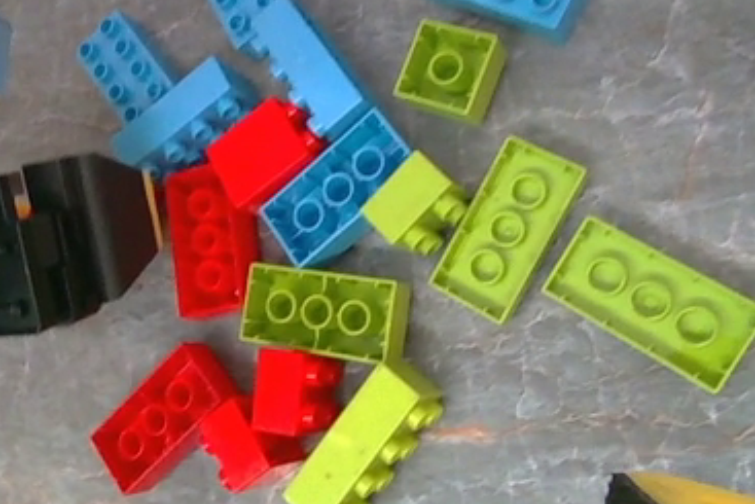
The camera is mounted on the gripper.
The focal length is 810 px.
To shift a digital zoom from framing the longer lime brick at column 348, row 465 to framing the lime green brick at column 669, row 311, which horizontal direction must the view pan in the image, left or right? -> Right
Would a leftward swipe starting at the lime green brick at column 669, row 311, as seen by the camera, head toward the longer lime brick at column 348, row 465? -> Yes
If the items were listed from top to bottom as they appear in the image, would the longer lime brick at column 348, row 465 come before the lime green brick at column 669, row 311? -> No
